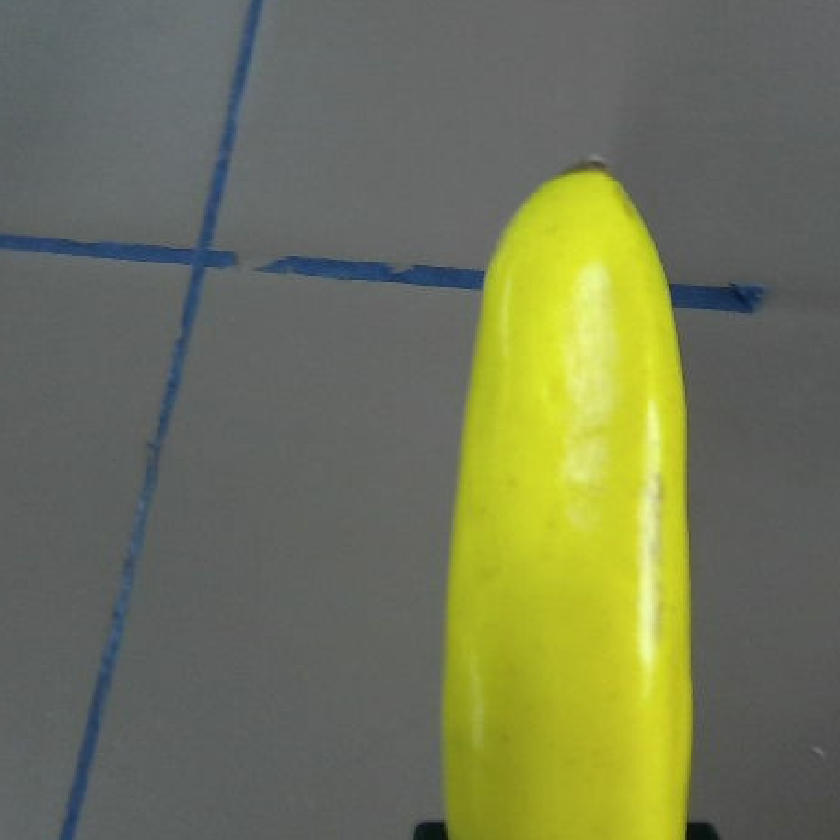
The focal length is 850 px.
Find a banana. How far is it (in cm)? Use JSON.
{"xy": [568, 700], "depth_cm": 13.3}
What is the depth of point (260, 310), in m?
0.46
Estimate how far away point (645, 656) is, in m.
0.14
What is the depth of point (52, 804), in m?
0.47
